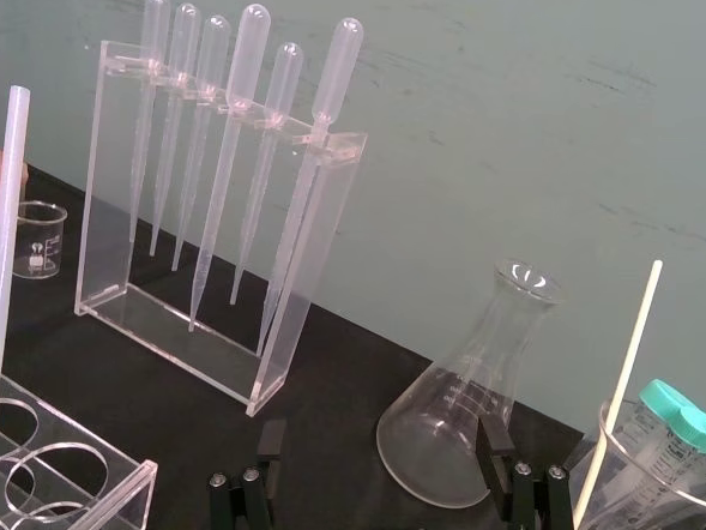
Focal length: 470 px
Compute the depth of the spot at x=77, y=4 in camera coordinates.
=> 0.753 metres
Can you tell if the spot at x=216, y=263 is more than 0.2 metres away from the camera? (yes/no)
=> yes
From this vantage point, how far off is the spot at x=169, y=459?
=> 0.260 metres
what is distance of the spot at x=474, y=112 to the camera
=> 0.601 metres
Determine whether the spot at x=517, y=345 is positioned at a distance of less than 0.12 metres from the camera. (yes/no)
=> no
